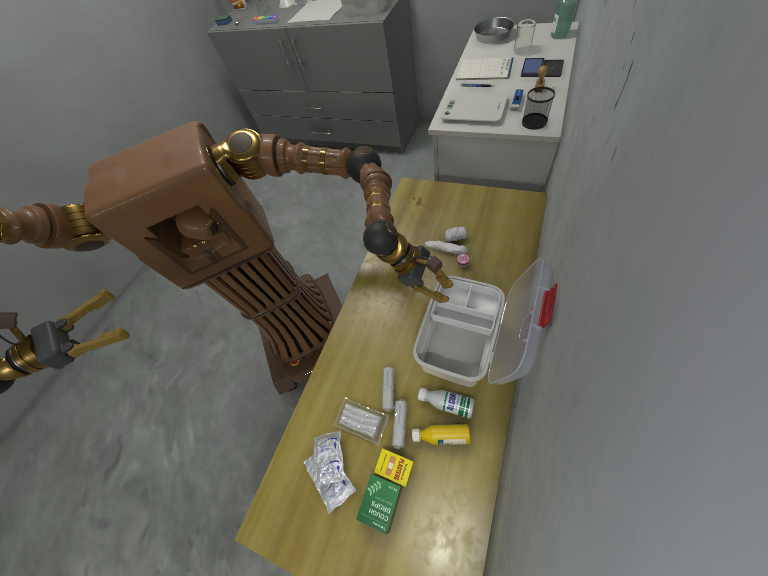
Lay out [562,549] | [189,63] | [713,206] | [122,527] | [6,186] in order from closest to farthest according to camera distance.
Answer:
[713,206] → [562,549] → [122,527] → [6,186] → [189,63]

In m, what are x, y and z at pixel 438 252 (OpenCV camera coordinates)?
(0.176, -0.115, 1.020)

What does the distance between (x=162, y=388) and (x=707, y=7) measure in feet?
7.54

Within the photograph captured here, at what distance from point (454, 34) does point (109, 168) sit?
216.4 cm

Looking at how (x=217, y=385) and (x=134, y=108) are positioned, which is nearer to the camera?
(x=217, y=385)

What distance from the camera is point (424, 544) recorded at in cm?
65.4

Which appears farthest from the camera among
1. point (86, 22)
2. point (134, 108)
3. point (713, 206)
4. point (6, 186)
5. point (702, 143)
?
point (134, 108)

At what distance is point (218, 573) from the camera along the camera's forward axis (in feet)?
4.30

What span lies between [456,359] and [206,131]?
3.077 ft

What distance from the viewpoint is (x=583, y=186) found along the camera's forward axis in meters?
0.53

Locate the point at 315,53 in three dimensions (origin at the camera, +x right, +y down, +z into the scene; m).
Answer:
(-0.436, -1.492, 2.011)

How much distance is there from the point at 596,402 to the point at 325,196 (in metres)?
2.33

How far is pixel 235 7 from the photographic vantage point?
223.9 centimetres

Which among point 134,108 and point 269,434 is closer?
point 269,434

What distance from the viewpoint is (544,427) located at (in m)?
0.42

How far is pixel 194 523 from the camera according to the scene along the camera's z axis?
4.656 feet

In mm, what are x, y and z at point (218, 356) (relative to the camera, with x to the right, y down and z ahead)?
(-962, 398, 1836)

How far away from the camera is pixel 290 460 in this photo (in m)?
0.78

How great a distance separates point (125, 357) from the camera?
6.393 feet

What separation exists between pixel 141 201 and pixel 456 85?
3.937 ft

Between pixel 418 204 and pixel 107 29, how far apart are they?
2.23 metres

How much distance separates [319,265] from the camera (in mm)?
2049

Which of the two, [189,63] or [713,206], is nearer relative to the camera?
[713,206]
